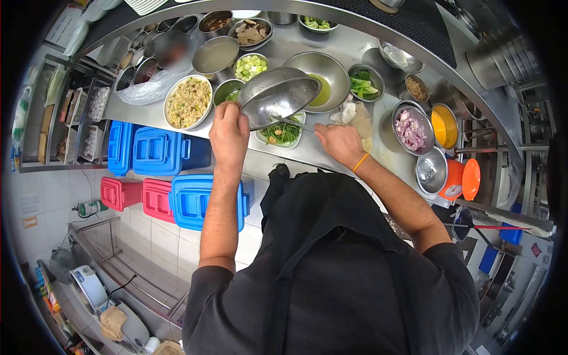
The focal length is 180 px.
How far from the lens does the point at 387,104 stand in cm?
55.6

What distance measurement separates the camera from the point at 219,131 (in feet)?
1.076

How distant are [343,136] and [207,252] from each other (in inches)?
16.29

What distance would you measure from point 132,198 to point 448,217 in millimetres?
2856

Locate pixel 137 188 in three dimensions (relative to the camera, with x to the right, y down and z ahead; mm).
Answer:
(-1288, 74, 1226)

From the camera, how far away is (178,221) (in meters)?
0.924

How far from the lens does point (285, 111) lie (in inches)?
20.23

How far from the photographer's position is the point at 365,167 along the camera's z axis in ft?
1.270

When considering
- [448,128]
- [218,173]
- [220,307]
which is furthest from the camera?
[448,128]

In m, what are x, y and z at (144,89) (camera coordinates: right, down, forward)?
(-0.573, -0.371, 0.518)

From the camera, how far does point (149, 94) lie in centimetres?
54.8

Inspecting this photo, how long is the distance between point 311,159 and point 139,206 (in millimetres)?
2113

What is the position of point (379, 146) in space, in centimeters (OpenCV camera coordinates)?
(33.8, -11.7, 56.9)

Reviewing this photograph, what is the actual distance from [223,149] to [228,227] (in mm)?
173

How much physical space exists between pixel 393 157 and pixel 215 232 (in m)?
0.619

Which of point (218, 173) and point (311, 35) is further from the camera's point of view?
point (311, 35)

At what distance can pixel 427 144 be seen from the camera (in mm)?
452

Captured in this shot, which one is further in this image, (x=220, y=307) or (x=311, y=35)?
(x=311, y=35)

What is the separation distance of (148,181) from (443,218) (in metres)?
2.443

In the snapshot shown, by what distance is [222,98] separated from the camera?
589 mm

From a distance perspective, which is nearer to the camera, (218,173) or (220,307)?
(220,307)

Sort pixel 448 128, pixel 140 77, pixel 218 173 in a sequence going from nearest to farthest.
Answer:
pixel 218 173
pixel 448 128
pixel 140 77

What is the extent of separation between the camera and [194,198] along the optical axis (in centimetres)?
93.4
